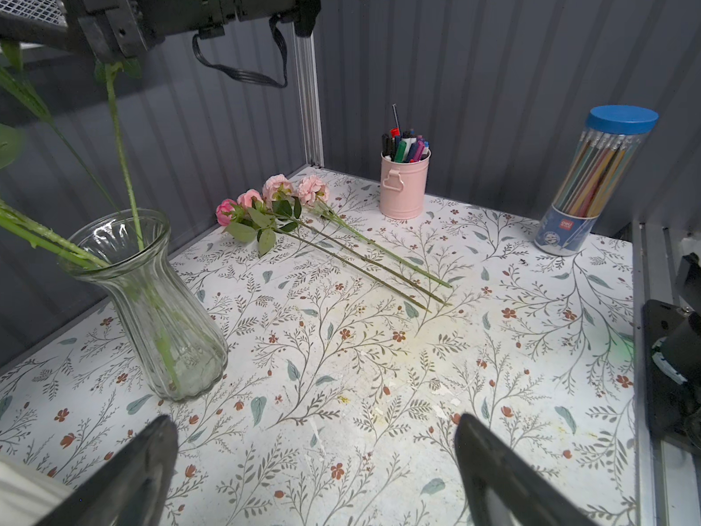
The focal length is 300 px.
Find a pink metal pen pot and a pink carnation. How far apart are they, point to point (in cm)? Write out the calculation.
Pink metal pen pot: pixel (402, 177), depth ≈ 56.5 cm
Pink carnation: pixel (314, 188), depth ≈ 67.1 cm
Difference across the image ≈ 16.7 cm
Depth difference = 67.1 - 56.5 = 10.6 cm
Total distance = sqrt(difference across the image^2 + depth difference^2) = sqrt(16.7^2 + 10.6^2) = 19.8 cm
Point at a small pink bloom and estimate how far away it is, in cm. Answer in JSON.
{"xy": [246, 200], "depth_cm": 65.3}
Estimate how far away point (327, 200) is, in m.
0.711
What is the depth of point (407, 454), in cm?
31.3
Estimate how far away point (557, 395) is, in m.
0.341
